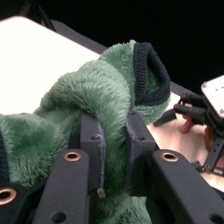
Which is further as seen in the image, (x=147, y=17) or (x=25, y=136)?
(x=147, y=17)

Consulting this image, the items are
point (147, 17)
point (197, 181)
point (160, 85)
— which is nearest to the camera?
point (197, 181)

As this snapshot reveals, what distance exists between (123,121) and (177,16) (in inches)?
39.08

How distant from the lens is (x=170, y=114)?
0.351 metres

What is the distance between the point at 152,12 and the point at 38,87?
0.835 meters

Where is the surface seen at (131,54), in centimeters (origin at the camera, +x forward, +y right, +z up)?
(13.2, 1.2, 3.7)

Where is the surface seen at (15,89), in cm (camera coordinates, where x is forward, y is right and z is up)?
(33.1, -16.5, 3.9)

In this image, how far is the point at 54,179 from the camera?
0.193 feet

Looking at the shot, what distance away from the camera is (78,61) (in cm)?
43.4

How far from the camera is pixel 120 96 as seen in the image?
0.100m

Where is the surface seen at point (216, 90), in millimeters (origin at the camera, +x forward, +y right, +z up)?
(265, 129, 27)

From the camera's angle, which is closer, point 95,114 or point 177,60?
point 95,114

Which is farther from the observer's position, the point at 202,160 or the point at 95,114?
the point at 202,160

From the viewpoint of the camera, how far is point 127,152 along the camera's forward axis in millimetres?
89

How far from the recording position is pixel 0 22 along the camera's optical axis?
17.71 inches

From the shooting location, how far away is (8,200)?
5.3cm

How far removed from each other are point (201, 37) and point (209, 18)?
0.275ft

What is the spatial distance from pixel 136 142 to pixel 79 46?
43.4 centimetres

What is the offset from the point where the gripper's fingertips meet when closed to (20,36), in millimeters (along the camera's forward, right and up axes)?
(322, -205, 179)

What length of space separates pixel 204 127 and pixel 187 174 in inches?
14.55

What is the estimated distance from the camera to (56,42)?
45.9 cm

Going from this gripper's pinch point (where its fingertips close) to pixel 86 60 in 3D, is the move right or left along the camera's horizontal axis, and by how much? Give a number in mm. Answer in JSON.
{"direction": "left", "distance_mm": 55}

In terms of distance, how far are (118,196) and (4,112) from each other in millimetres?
263

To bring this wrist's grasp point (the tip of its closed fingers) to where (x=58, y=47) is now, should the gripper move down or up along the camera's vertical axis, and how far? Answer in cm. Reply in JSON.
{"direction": "up", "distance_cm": 15.2}

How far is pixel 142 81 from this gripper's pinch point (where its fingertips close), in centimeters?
4.1

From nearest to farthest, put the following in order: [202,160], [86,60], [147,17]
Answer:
[202,160], [86,60], [147,17]

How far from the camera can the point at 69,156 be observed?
2.84 inches
